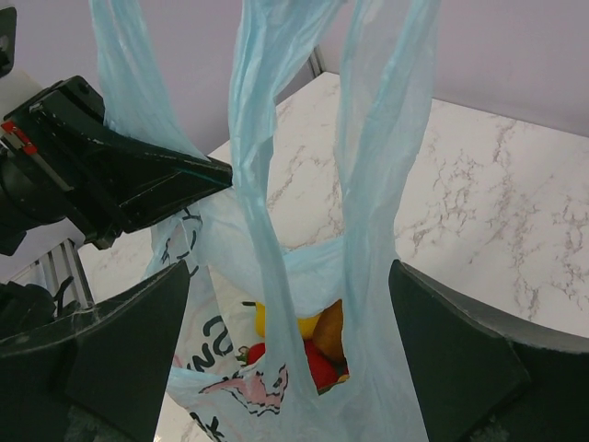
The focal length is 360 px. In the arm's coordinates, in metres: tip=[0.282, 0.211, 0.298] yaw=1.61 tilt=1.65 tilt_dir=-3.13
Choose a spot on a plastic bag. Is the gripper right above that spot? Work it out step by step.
Plastic bag: at (264, 401)
Spot straight below the gripper: below the picture
Gap right in the picture ≈ -0.036 m
Gap up in the picture ≈ -0.025 m (as if seen from straight overhead; perspective puts the point's pixel above the landing spot)
Picture right, in the arm's axes = (cos(yaw), sin(yaw)) = (cos(1.61), sin(1.61)) = (-0.039, 0.999)
Picture up, in the arm's axes = (-sin(yaw), cos(yaw)) = (-0.999, -0.039)
Move = gap right * picture right + gap up * picture up = -0.036 * (-0.039, 0.999) + (-0.025) * (-0.999, -0.039) = (0.026, -0.035) m
Goal = tip + move = (0.282, 0.211) + (0.026, -0.035) = (0.308, 0.176) m
Distance to move = sqrt(0.026^2 + (-0.035)^2) = 0.044 m
Lined up (within 0.02 m)? 0.044 >= 0.02, so no
